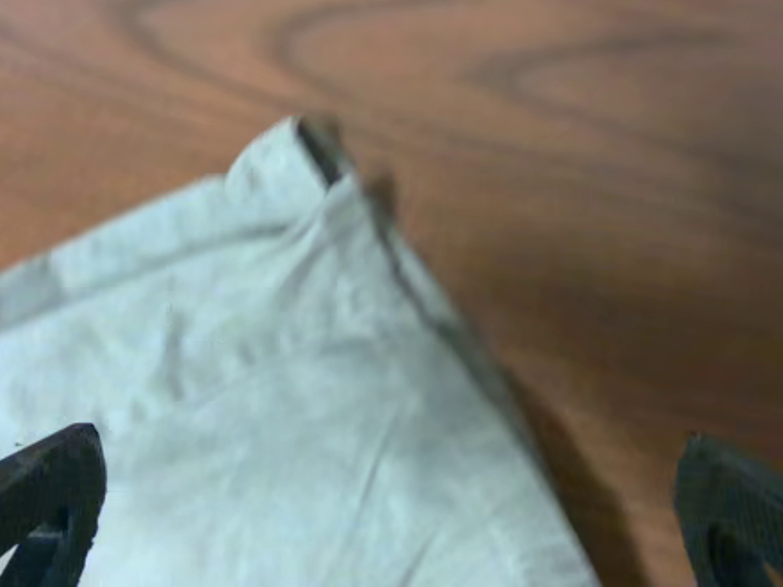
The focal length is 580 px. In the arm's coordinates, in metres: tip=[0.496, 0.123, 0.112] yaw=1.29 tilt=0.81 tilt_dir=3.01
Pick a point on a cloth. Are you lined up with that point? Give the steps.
Cloth: at (238, 329)
Going straight down, the gripper lands at: (441, 483)
Offset right in the picture ≈ -0.080 m
Offset up in the picture ≈ 0.058 m
Picture right, in the arm's axes = (cos(yaw), sin(yaw)) = (cos(1.29), sin(1.29)) = (0.277, 0.961)
Picture up, in the arm's axes = (-sin(yaw), cos(yaw)) = (-0.961, 0.277)
Move = offset right × picture right + offset up × picture up = -0.080 × (0.277, 0.961) + 0.058 × (-0.961, 0.277) = (-0.078, -0.061) m
Target = tip + move = (0.496, 0.123) + (-0.078, -0.061) = (0.418, 0.062) m
Distance to move = √((-0.078)² + (-0.061)²) = 0.099 m
Lined up (within 0.02 m)? 0.099 ≥ 0.02, so no
